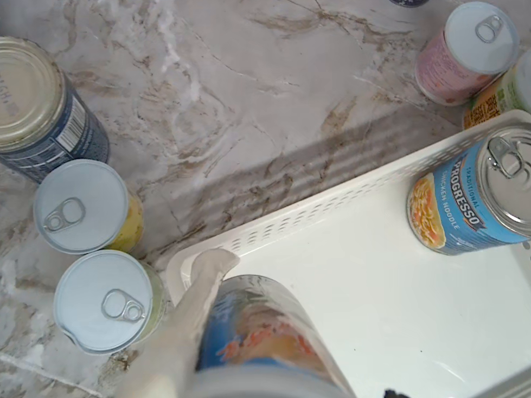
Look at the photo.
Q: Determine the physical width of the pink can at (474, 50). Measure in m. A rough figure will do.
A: 0.07m
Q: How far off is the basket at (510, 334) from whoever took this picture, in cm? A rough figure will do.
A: 36cm
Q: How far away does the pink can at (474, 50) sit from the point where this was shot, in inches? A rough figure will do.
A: 14in
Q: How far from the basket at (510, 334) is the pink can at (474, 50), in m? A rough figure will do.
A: 0.26m
